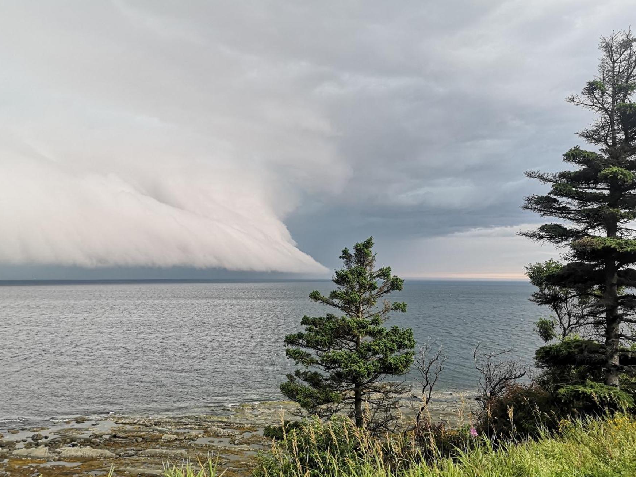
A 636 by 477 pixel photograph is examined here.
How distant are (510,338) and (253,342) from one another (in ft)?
126

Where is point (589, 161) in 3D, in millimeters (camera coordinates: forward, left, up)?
(13740, -9987, 2833)

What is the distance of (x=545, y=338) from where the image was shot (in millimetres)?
26061

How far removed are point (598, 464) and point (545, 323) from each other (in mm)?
23020

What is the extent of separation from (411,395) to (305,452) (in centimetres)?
2212

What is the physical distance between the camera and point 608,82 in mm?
14697

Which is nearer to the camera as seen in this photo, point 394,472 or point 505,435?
point 394,472

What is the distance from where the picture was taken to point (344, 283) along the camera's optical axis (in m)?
18.2

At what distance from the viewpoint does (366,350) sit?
16449 millimetres

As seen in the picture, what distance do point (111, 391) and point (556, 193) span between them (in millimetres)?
38695

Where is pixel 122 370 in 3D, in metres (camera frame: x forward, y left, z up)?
(42.10, 22.09, -14.96)

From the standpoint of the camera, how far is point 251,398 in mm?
33032

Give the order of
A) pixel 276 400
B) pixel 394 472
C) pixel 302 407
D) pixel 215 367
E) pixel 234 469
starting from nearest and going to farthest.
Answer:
pixel 394 472 < pixel 302 407 < pixel 234 469 < pixel 276 400 < pixel 215 367

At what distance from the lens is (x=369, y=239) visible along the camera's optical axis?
1893 centimetres

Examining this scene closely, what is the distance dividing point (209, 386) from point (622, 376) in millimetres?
32729

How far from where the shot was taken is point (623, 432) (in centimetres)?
707

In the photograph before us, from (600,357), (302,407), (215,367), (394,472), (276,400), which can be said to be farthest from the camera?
(215,367)

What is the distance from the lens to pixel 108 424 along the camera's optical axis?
1049 inches

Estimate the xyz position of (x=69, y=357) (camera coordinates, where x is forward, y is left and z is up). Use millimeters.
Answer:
(48147, 32112, -15395)

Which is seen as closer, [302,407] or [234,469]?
[302,407]

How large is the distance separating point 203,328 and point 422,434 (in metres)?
74.4

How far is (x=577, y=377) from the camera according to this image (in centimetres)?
1424

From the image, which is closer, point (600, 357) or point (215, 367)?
point (600, 357)
